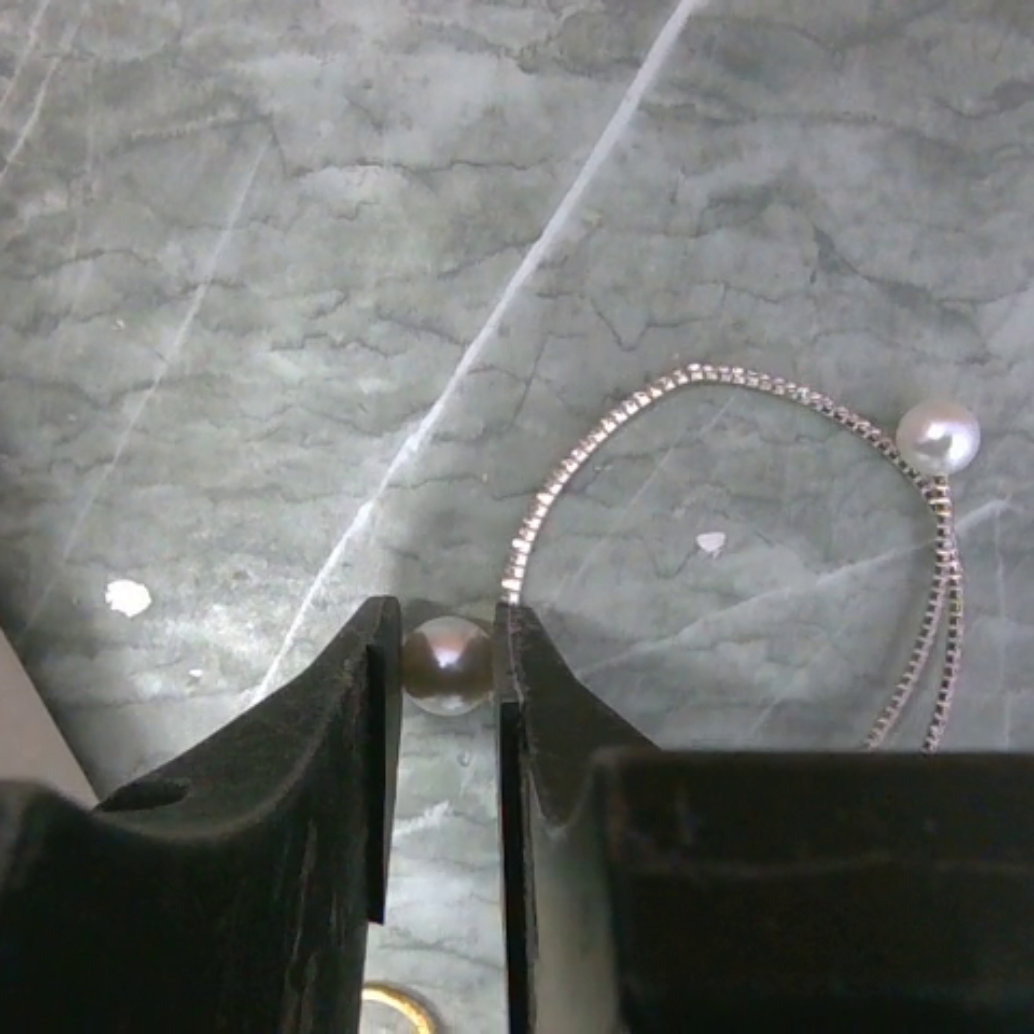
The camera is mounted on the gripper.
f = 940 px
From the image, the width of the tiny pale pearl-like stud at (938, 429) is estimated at 1.2cm.
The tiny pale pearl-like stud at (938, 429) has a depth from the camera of 14.3cm.
